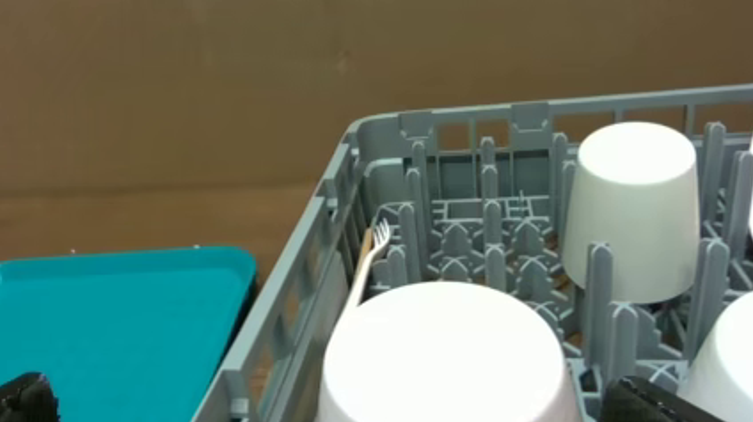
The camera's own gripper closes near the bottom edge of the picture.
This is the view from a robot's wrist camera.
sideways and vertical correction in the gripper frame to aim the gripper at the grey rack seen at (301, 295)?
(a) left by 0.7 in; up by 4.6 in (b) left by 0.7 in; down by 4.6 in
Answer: b
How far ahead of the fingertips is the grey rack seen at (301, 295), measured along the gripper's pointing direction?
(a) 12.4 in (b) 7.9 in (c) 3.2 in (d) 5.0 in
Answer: b
